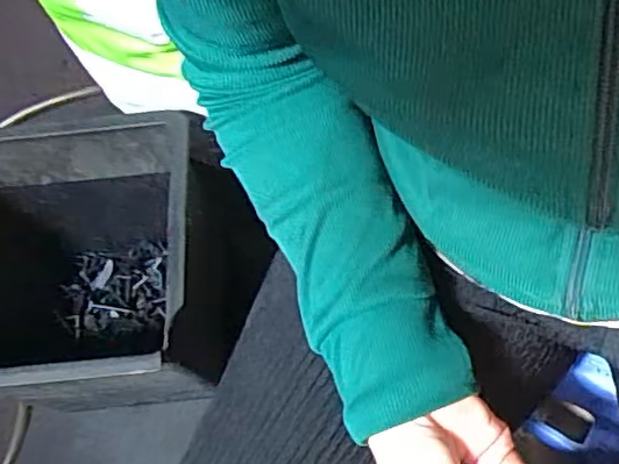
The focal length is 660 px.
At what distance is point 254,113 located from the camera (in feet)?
1.262

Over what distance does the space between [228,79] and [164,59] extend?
303mm

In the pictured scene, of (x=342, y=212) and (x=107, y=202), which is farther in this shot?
(x=107, y=202)

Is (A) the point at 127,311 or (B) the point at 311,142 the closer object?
(B) the point at 311,142

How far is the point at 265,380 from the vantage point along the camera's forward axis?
404 millimetres

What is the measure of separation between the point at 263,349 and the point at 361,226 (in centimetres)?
10.8

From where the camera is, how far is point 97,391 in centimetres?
71.2

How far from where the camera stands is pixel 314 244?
37.2 centimetres

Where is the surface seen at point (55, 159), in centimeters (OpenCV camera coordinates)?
(-25.3, -7.1, 73.7)

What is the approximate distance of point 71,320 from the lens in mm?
850

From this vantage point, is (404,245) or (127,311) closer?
(404,245)

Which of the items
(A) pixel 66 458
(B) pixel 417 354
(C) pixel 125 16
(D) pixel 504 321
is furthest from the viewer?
(A) pixel 66 458

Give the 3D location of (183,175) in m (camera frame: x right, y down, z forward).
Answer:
(-0.112, -0.051, 0.646)

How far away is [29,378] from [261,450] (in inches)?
11.63

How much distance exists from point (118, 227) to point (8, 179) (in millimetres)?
121

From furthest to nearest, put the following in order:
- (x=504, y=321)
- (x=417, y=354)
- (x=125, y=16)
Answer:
1. (x=125, y=16)
2. (x=504, y=321)
3. (x=417, y=354)

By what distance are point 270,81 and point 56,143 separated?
423 millimetres

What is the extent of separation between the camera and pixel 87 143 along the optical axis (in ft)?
2.394

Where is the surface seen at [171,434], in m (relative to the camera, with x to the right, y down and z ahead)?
(-0.159, 0.241, 0.808)

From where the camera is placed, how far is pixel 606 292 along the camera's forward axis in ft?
1.052

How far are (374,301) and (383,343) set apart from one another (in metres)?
0.023

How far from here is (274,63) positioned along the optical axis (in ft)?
1.228

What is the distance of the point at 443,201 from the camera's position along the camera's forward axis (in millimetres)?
355
